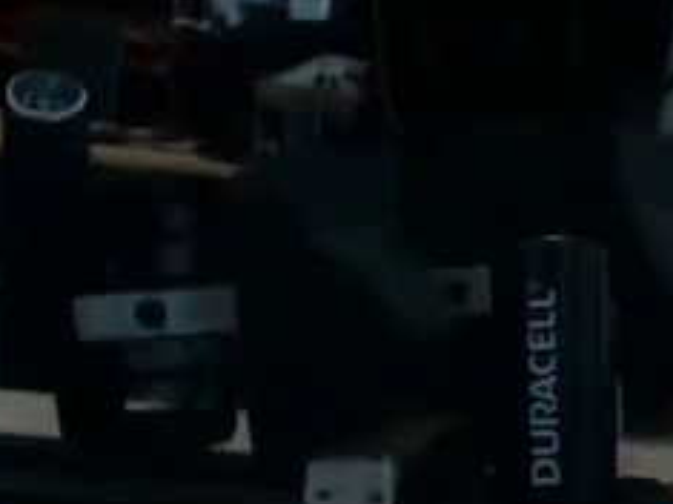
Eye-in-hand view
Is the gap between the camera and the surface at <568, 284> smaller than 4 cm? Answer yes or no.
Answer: no
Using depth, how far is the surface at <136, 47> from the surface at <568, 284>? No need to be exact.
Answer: about 352 cm
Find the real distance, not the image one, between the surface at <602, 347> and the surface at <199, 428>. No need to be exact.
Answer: about 11 cm
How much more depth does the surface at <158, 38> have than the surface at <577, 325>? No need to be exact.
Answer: about 339 cm
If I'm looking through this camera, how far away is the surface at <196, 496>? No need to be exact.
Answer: about 53 cm
